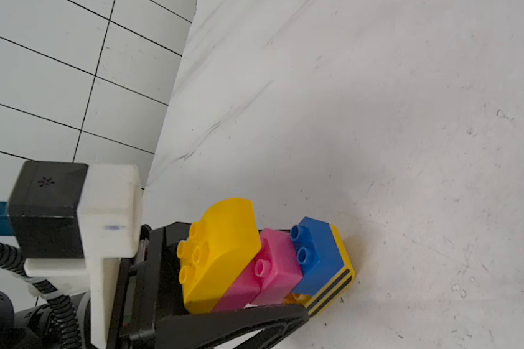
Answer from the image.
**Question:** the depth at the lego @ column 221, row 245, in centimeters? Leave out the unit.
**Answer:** 21.8

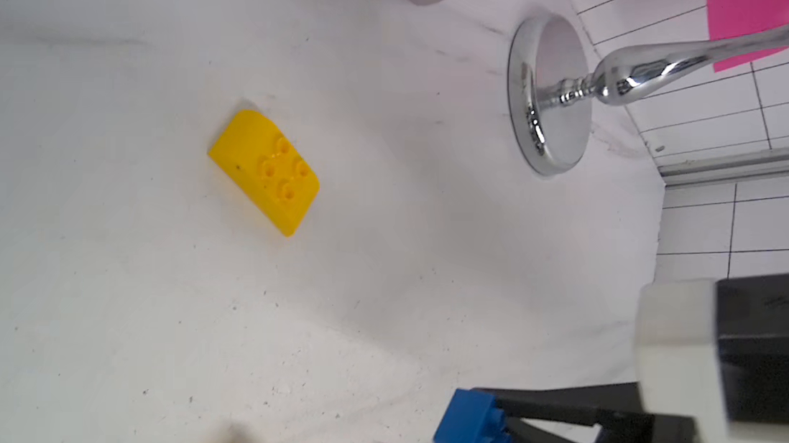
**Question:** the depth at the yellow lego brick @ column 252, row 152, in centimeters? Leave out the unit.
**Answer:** 25.6

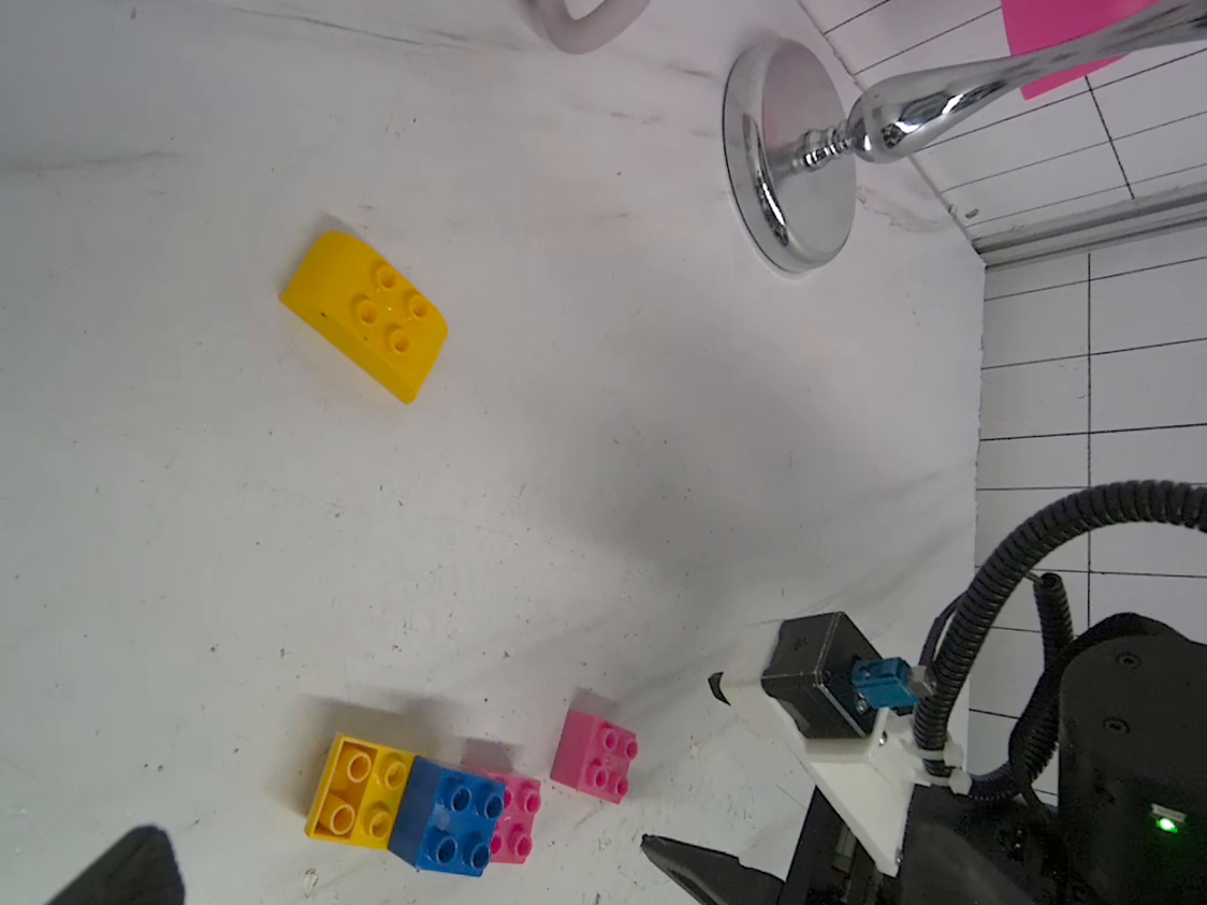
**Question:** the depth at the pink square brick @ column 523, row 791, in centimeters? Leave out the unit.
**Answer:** 31.0

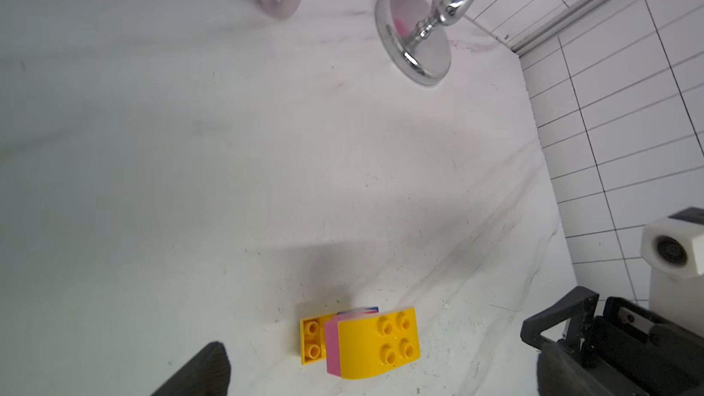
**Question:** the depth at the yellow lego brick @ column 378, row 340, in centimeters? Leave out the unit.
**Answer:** 19.5

